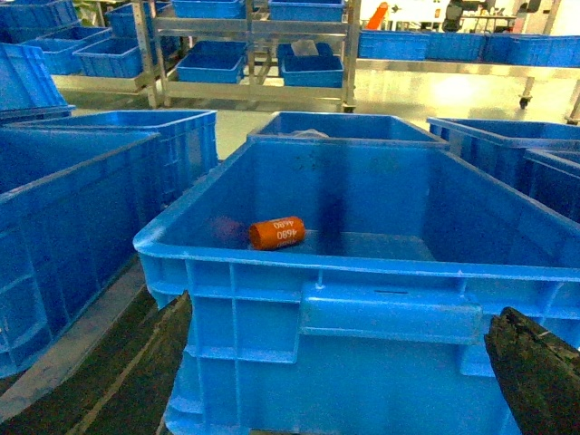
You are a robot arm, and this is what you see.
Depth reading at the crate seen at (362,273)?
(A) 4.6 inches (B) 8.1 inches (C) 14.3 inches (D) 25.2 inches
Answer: (B)
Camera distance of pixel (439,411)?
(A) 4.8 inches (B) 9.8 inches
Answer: (B)
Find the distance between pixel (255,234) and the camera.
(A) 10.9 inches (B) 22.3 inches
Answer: (B)
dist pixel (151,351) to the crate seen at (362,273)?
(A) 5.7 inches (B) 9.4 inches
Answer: (A)
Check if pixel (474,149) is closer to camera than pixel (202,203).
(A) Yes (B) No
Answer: (B)
